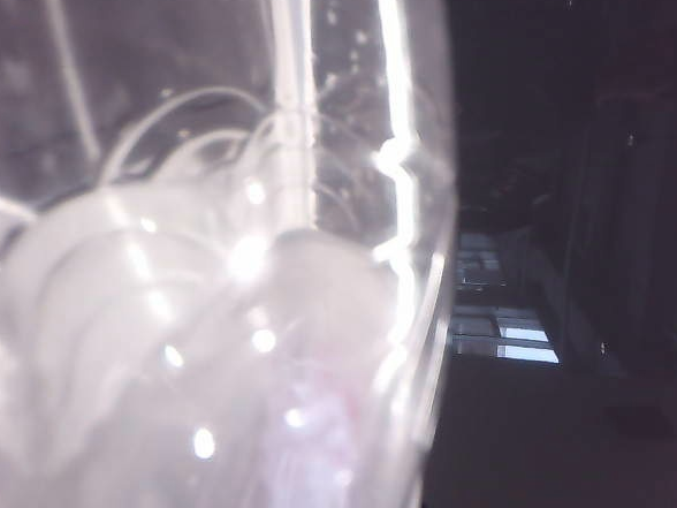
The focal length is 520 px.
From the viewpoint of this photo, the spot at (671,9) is 36.8 centimetres away.
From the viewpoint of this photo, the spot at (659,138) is 38.7 centimetres away.
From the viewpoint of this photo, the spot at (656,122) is 38.5 centimetres away.
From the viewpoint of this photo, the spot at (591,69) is 38.8 centimetres away.
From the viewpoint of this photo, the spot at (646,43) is 37.6 centimetres away.
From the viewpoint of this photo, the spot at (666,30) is 37.1 centimetres away.
